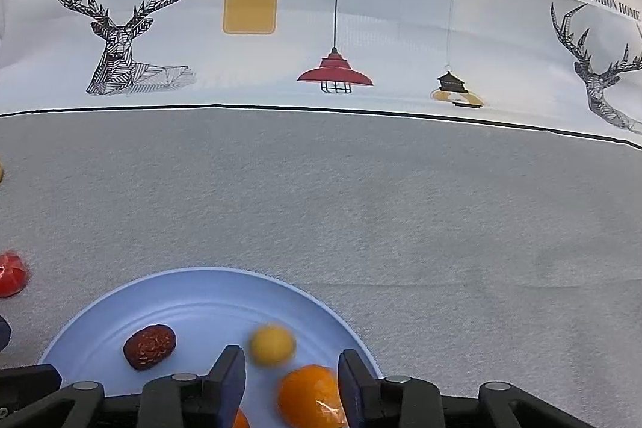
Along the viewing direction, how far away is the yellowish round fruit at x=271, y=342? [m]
Approximately 0.250 meters.

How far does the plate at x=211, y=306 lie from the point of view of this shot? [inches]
Approximately 10.9 inches.

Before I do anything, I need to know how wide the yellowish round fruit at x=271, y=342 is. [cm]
Approximately 2.6 centimeters.

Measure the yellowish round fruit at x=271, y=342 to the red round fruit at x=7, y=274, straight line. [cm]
Approximately 19.1 centimeters.

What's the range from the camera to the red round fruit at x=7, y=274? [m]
Approximately 0.269 meters.

